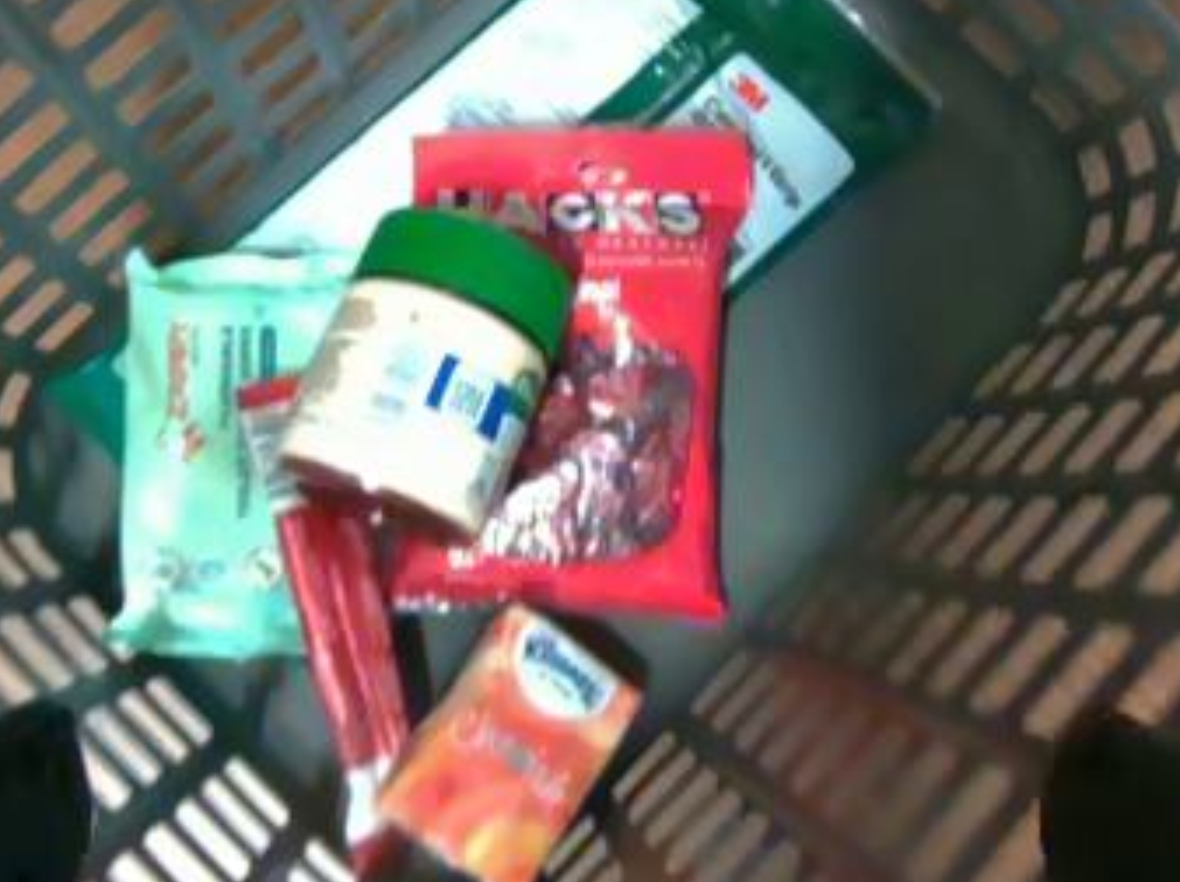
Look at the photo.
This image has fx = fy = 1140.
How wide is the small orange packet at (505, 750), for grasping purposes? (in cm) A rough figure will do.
~5 cm.
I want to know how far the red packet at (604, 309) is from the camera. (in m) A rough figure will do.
~0.37 m.
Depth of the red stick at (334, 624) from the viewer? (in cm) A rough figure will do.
~35 cm.
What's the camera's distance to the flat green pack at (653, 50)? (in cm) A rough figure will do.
~42 cm.
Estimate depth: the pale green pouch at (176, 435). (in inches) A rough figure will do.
~14 in.
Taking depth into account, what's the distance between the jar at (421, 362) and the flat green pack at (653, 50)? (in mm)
~172 mm.
